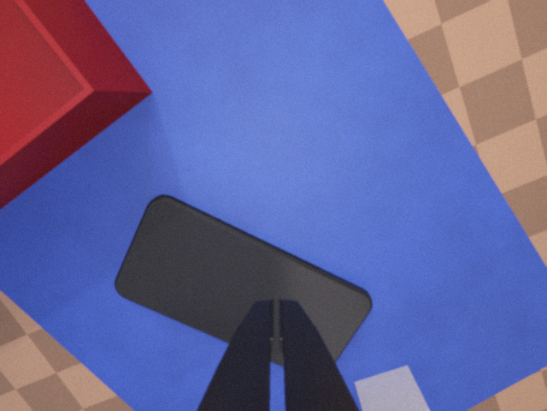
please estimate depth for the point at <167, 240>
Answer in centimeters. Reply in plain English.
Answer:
The distance from the camera to the point at <167, 240> is 22.0 centimeters.
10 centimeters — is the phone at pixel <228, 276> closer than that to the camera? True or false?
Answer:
false
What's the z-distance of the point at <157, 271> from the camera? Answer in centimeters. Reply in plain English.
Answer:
In camera coordinates, the point at <157, 271> has a depth of 22.7 centimeters.
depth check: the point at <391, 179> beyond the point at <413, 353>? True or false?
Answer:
false
